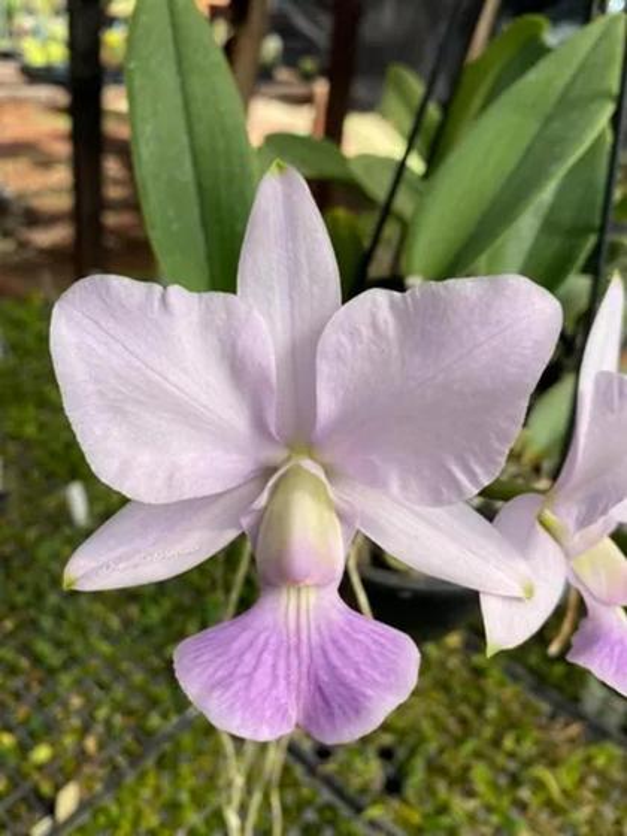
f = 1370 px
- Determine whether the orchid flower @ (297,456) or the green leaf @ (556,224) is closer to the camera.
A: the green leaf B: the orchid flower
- B
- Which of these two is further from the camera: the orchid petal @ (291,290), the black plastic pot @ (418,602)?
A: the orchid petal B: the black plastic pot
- B
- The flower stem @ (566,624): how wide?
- 4 millimeters
